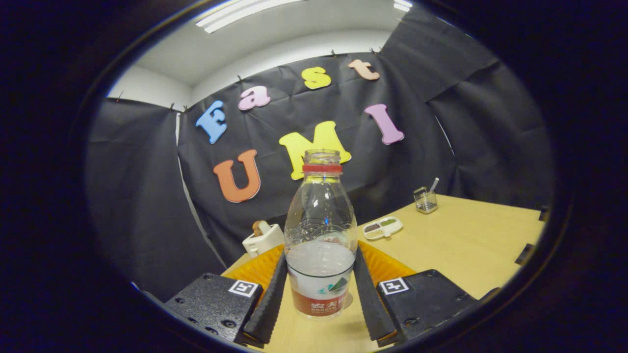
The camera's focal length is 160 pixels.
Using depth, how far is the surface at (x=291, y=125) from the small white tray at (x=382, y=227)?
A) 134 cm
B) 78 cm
B) 78 cm
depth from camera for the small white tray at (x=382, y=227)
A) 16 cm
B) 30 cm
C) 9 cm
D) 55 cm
D) 55 cm
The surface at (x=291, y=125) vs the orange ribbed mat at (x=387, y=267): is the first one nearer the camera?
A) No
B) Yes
A) No
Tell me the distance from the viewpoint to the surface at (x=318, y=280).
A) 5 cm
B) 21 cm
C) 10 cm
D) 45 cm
C) 10 cm
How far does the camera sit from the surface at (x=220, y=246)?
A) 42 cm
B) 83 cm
B) 83 cm
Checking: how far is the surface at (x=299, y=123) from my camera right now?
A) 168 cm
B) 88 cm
B) 88 cm
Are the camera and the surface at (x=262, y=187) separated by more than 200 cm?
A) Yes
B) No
B) No
